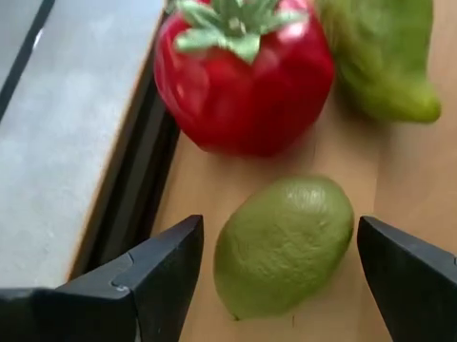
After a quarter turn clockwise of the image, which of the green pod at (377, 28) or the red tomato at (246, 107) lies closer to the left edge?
The red tomato.
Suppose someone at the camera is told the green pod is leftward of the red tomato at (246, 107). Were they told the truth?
No.
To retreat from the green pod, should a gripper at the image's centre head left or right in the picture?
Left.
